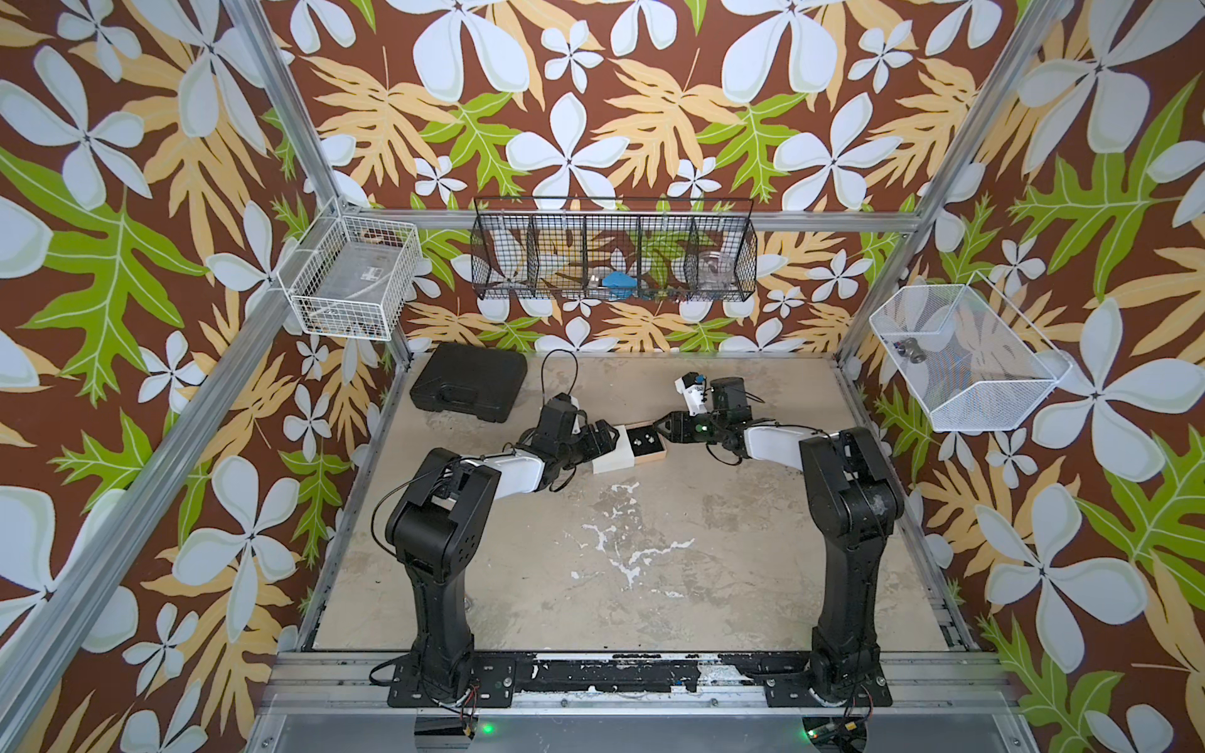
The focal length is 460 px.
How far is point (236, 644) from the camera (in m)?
0.688
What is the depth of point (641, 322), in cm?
118.6
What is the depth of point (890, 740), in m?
0.720
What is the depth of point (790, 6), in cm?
69.4
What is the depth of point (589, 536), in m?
0.922
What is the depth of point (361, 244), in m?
0.952
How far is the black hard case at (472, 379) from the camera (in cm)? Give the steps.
True span ≈ 24.9 cm
Endpoints: (422, 370), (523, 388)
Span in pixels = √((523 − 422)² + (388 − 370)²) = 103 px
Depth = focal length × true span / span in pixels = 460 × 24.9 / 103 = 111.2 cm
